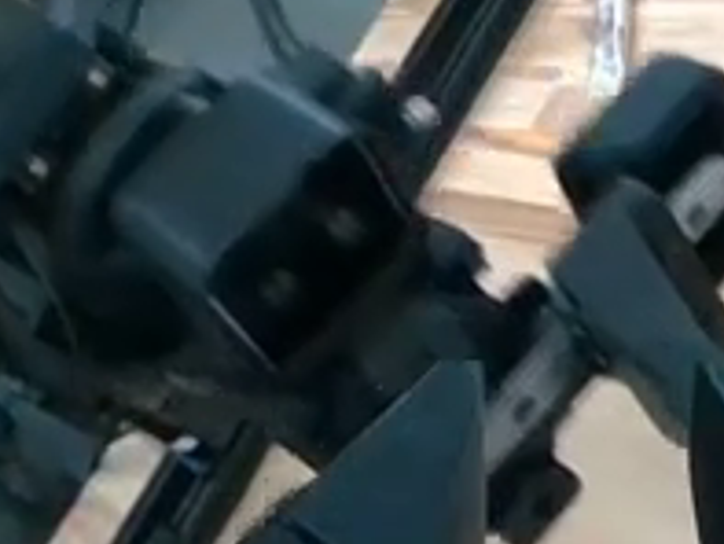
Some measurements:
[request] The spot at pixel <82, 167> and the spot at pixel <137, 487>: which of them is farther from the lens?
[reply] The spot at pixel <137, 487>
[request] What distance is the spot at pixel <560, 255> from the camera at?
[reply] About 9.6 inches
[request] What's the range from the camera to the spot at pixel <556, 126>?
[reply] About 25.7 inches
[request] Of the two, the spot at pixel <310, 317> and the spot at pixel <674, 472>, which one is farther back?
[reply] The spot at pixel <674, 472>
